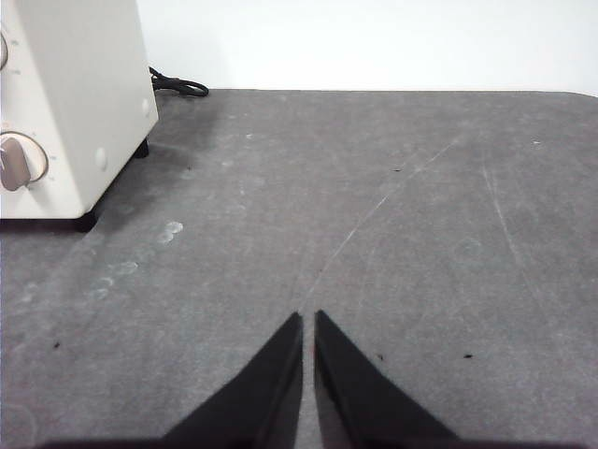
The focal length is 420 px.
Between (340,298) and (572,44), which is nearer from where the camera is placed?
(340,298)

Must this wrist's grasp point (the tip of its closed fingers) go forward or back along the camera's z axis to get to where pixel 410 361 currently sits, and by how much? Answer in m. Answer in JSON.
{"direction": "forward", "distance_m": 0.129}

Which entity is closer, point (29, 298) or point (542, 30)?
point (29, 298)

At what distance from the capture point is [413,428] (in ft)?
0.222

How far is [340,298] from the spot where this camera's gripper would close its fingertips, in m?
0.174

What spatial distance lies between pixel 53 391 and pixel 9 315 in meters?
0.077

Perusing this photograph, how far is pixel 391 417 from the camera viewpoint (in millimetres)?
71

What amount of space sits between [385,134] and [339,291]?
0.300 m

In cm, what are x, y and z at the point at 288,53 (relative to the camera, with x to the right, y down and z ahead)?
(-2.8, -26.2, 65.3)

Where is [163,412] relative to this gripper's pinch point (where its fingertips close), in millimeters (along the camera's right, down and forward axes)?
(-76, 70, 99)

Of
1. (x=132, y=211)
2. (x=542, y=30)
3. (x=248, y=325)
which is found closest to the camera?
(x=248, y=325)

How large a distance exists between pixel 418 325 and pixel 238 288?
0.412 feet

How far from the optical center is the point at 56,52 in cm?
27.8

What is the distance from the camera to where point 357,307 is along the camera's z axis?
288 mm

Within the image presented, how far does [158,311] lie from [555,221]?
0.340 metres

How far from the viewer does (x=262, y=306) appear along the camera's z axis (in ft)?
0.942

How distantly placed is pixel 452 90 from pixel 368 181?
1.149 feet

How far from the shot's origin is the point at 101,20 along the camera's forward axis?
1.106 feet

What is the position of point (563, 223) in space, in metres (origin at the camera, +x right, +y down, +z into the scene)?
(0.229, 0.000, 0.376)

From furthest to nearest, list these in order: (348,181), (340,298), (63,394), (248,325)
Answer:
(348,181)
(340,298)
(248,325)
(63,394)

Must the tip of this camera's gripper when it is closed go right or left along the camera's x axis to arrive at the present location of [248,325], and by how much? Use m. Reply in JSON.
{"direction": "left", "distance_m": 0.039}

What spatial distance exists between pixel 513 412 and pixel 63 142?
0.323 metres

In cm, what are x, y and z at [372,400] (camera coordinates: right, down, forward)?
(1.2, 3.2, 7.5)

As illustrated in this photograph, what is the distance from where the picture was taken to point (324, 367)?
0.093 meters

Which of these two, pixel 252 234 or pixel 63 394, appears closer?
pixel 63 394

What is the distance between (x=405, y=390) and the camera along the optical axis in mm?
236

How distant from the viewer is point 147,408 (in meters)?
0.225
